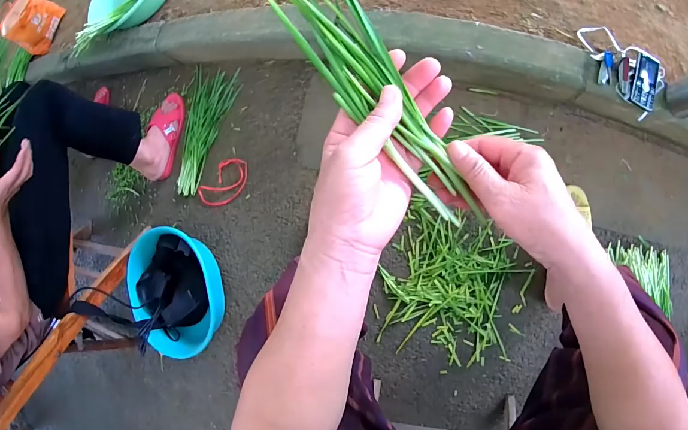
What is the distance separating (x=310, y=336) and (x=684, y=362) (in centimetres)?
36.8

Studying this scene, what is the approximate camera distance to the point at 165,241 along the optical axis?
83.9 centimetres

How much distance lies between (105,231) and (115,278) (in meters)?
0.315

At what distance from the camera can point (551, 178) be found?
0.234 metres

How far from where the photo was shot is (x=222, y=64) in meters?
0.903

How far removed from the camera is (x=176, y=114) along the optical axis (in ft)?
3.050

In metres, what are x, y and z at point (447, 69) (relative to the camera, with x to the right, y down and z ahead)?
(0.202, -0.298, 0.684)

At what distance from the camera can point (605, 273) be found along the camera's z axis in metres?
0.207

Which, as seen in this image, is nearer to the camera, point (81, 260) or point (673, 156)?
point (673, 156)

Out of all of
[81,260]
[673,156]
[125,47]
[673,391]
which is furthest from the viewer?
[81,260]

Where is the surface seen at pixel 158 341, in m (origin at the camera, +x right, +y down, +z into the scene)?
(-0.511, 0.326, 0.861)

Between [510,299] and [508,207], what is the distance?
22.08 inches

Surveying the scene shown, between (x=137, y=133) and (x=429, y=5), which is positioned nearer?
(x=429, y=5)

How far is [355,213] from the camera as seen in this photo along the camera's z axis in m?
0.254

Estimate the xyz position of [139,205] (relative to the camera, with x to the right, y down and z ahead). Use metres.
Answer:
(-0.620, -0.039, 0.989)

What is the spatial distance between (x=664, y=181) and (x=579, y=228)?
725 millimetres

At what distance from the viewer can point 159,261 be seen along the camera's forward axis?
86.7 cm

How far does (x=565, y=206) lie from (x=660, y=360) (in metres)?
0.153

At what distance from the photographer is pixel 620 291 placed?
20.5cm

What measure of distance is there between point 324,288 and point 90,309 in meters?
0.815

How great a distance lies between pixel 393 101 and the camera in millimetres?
258

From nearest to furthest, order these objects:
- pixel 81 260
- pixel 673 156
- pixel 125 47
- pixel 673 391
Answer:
pixel 673 391, pixel 673 156, pixel 125 47, pixel 81 260
